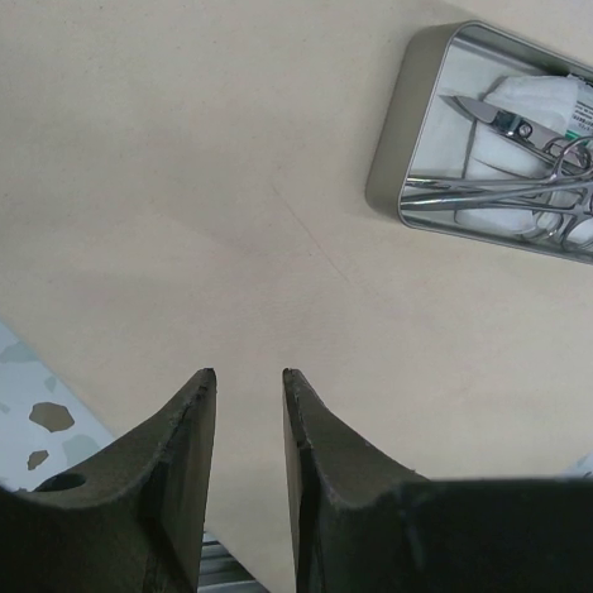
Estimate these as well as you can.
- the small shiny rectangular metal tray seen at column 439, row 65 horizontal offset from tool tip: 7.5 centimetres to the right
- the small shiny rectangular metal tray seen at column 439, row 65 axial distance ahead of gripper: 12.2 centimetres
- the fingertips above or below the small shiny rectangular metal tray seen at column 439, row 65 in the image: below
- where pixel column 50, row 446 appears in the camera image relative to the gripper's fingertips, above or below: below
